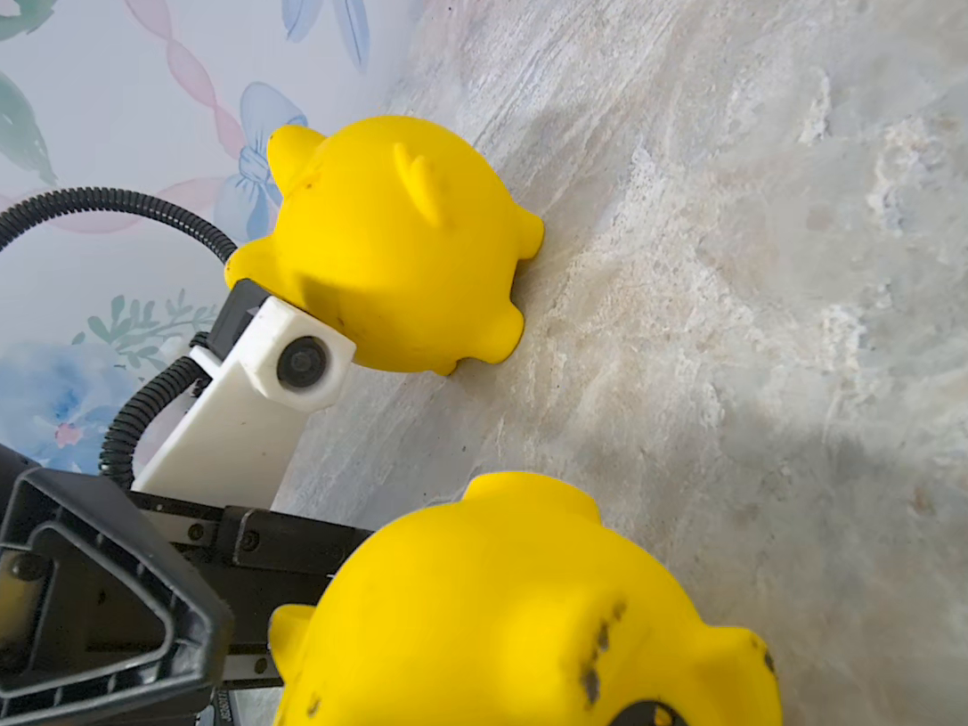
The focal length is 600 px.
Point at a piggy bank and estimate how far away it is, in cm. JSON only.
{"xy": [401, 239], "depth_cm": 23.0}
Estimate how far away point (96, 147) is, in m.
0.528
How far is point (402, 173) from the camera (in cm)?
22.4
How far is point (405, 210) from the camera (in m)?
0.227
